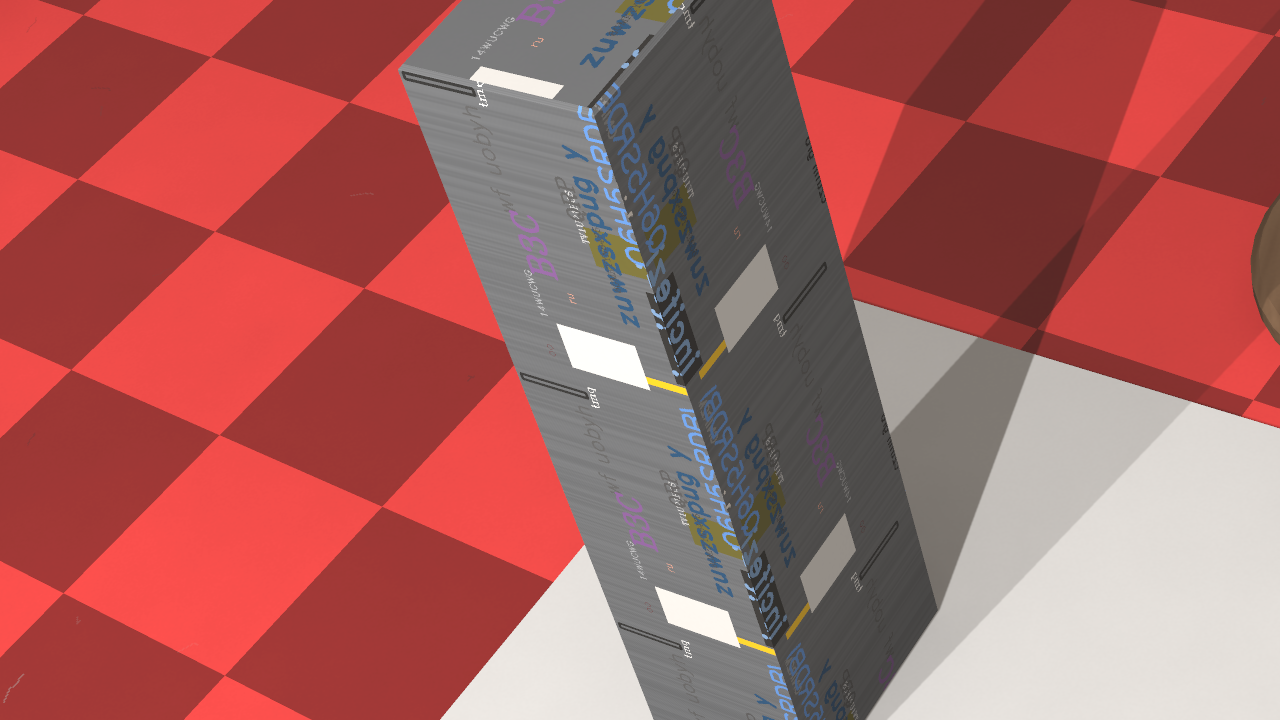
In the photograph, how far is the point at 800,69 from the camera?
0.720 m

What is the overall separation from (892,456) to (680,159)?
10.8cm

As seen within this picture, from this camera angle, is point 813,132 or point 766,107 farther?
point 813,132

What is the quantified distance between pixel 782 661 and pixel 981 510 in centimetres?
8.4

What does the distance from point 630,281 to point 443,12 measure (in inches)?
12.76

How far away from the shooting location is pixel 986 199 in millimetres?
668

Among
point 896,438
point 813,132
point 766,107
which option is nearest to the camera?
point 766,107

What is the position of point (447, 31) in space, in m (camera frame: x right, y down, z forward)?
(-0.031, -0.054, 0.464)

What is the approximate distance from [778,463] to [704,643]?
0.048 metres

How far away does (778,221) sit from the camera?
0.492m

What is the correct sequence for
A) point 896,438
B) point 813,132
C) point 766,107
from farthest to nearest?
point 813,132 → point 896,438 → point 766,107

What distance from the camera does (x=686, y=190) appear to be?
1.529ft

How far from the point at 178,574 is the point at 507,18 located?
0.745 feet

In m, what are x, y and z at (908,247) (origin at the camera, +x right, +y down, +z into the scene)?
(0.063, -0.026, 0.663)

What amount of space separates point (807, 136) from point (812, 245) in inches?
0.84

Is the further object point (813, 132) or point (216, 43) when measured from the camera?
point (216, 43)

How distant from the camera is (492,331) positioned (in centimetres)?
67.8

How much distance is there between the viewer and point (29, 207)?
0.760 meters

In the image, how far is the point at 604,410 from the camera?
50.1 cm

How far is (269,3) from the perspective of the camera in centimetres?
80.0

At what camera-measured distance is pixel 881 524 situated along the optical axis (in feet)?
1.808

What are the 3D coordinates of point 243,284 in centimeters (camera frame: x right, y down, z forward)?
(-10.0, -1.9, 71.4)

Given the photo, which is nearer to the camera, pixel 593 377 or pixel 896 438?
pixel 593 377
